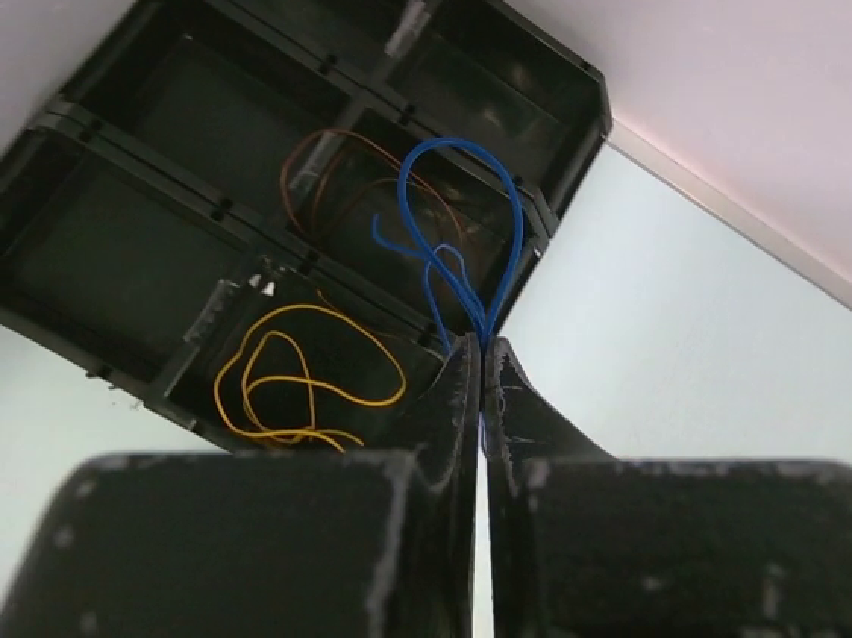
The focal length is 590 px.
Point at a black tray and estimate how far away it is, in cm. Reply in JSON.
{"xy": [115, 255], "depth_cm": 41.9}
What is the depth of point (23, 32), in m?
0.34
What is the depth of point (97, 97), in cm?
40.3
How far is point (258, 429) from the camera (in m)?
0.40
